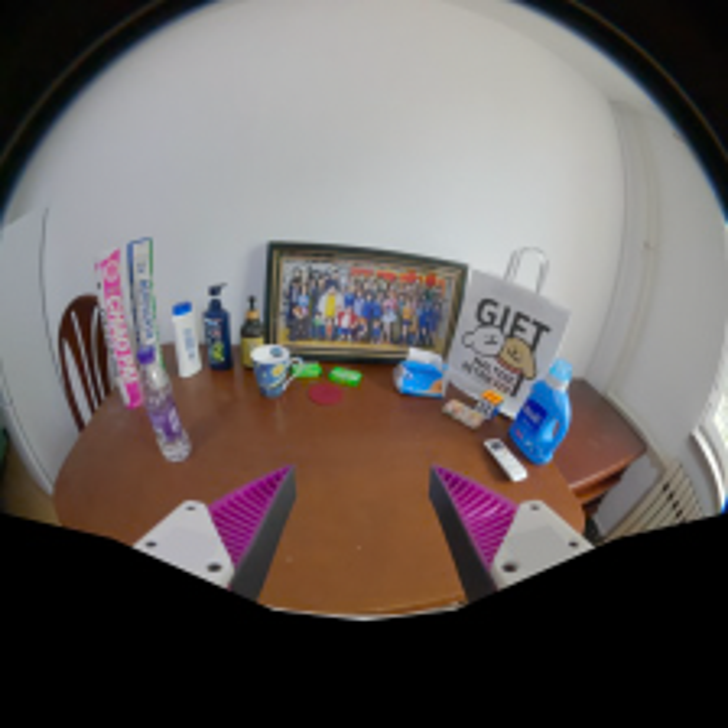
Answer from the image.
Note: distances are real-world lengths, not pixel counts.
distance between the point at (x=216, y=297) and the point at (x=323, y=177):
45.0cm
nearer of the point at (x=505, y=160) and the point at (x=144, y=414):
The point at (x=144, y=414)
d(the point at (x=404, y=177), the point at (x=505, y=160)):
39.1cm
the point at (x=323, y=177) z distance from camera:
68.0cm
